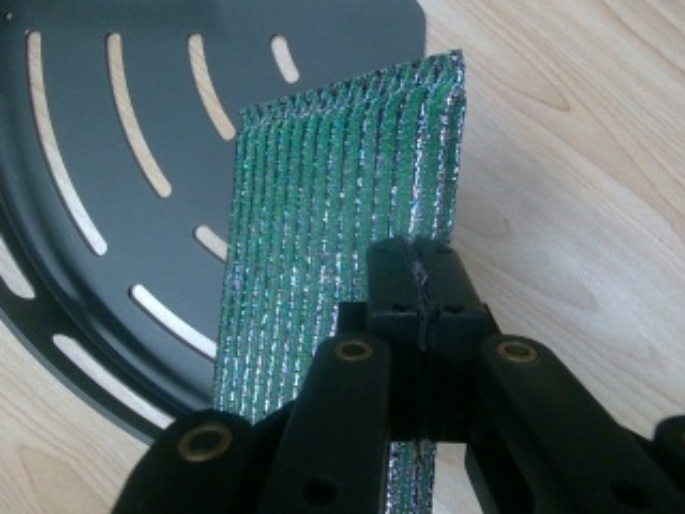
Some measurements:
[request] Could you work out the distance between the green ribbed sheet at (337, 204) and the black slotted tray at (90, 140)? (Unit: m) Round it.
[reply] 0.15 metres
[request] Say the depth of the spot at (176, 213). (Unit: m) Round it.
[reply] 0.22 metres
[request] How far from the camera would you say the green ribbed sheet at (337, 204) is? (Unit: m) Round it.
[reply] 0.14 metres
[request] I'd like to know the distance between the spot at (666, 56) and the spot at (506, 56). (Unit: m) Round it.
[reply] 0.07 metres
